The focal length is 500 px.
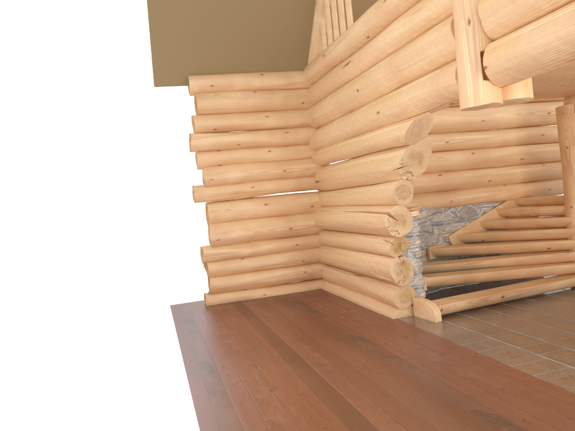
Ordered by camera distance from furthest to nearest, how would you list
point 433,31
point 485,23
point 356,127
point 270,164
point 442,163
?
1. point 270,164
2. point 442,163
3. point 356,127
4. point 433,31
5. point 485,23

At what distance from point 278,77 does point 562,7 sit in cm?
626

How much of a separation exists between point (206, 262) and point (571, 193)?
6.44 meters

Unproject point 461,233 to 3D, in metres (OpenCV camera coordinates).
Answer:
(3.11, 0.33, 8.91)

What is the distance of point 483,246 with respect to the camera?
8.35 m

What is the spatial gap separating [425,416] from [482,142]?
6.15 meters

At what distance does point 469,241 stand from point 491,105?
14.2 feet

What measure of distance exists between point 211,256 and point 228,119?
2.64m

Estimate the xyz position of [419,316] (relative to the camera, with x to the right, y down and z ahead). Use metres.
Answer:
(1.88, 1.44, 7.08)

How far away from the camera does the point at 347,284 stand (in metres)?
8.85

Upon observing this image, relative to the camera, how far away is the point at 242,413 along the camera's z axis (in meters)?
4.46

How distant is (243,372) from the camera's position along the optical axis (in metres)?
5.54

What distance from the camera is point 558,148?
367 inches

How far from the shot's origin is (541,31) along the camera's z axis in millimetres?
4074

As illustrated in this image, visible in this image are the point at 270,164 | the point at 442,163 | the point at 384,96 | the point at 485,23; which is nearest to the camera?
the point at 485,23

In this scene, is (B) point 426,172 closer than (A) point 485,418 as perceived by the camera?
No

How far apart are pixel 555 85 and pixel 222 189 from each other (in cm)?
577

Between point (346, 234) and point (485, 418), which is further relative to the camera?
point (346, 234)

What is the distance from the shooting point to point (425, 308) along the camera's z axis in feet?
22.7

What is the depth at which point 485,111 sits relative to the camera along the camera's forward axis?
890 centimetres

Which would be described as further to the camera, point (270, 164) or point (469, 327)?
point (270, 164)

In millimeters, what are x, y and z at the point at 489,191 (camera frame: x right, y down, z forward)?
(3647, -430, 8972)

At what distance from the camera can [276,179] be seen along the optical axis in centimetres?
990
